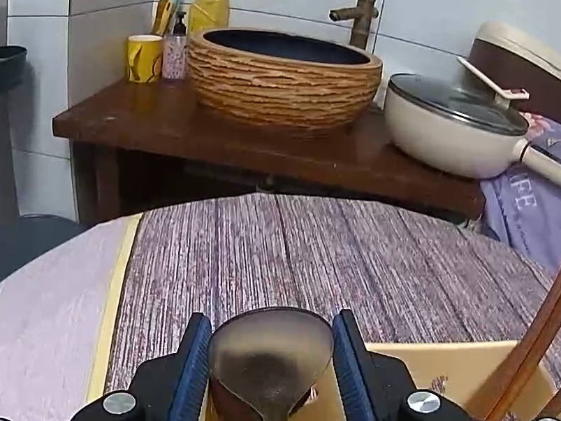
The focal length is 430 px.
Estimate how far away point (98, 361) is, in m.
0.30
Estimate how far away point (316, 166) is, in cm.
69.0
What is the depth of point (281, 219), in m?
0.51
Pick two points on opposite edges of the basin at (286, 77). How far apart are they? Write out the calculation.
Actual size ~ 34.5 cm
Edge pixels: (185, 64), (371, 100)
Apparent size = sqrt((371 - 185)**2 + (100 - 64)**2) = 189 px
